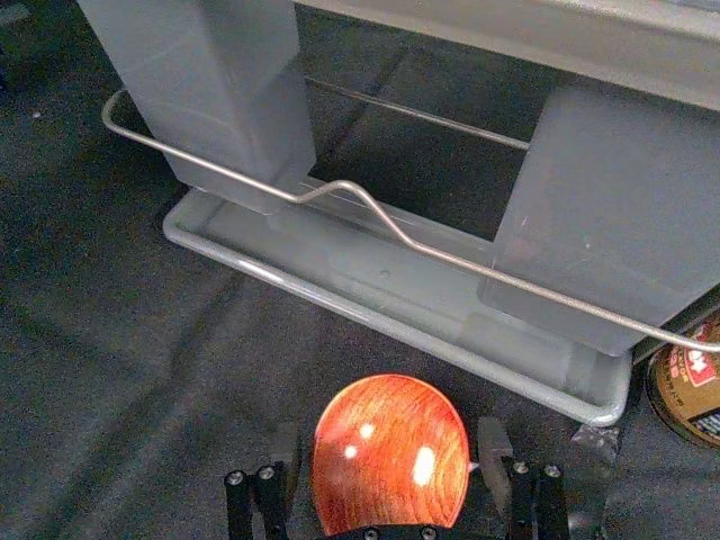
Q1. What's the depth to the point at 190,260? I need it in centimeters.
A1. About 24 cm

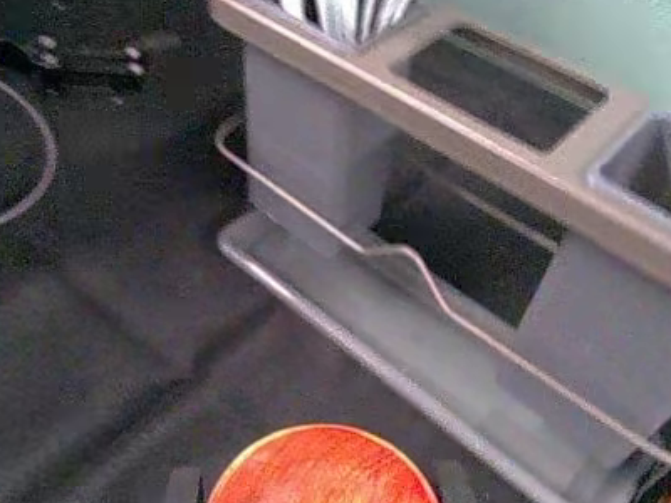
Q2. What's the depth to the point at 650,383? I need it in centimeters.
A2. About 23 cm

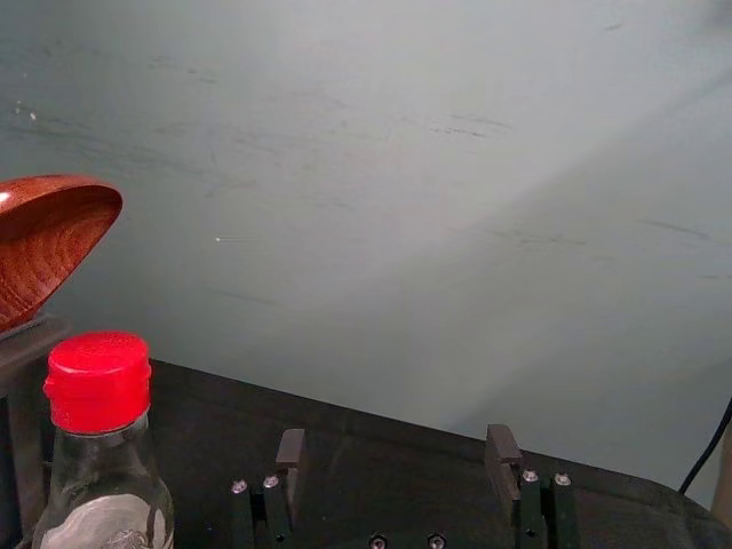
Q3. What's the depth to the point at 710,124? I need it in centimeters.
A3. About 57 cm

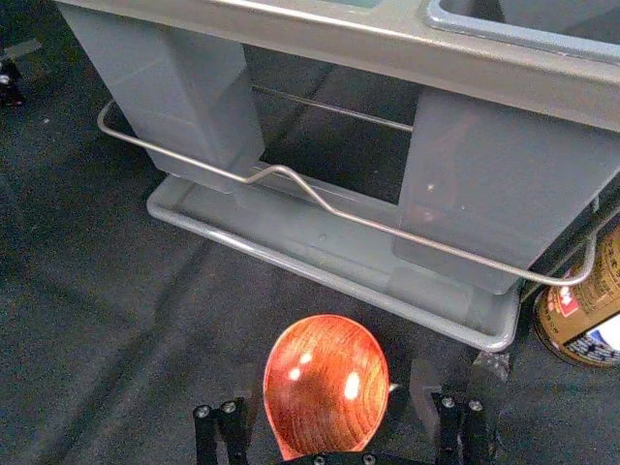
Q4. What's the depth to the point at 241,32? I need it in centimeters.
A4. About 11 cm

